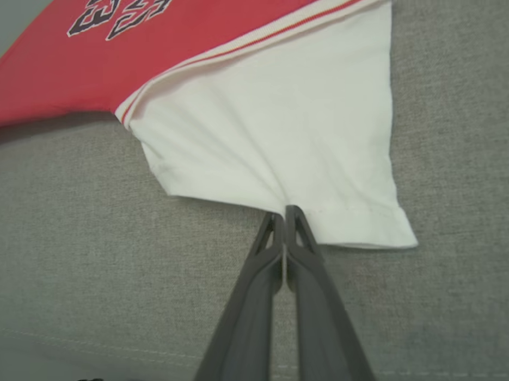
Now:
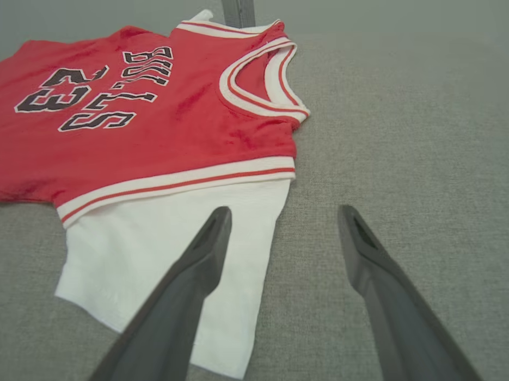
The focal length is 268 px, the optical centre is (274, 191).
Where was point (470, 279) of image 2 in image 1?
out of view
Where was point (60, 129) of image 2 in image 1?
[107, 38]
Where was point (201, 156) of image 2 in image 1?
[264, 9]
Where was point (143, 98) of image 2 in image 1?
out of view
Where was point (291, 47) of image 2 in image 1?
out of view
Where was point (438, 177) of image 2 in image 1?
out of view
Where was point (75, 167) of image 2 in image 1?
[131, 67]
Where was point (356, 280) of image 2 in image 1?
on the gripper
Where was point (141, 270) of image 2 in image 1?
[229, 151]
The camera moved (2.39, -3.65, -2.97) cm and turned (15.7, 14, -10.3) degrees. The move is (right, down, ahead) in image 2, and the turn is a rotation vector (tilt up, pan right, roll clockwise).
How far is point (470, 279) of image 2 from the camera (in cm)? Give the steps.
Match in image 1: out of view, so can't triangulate
Depth by eye ≈ 14.9 cm
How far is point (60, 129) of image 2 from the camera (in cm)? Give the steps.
Match in image 1: (107, 38)
Lens distortion: small
Without the rotation = (107, 38) rotated by (-15.7, -14, 10.3) degrees = (59, 73)
Shift in y = 73 − 129 = -56 px
Pixels from centre = 73 − 191 = -118 px
Depth = (focal length × move down − pixels from centre × move ahead) / shift = (268 × (-3.65) − (-118) × (-2.97)) / (-56) = (-978.2 − 350.46) / (-56) = -1328.66 / (-56) = 23.7 cm
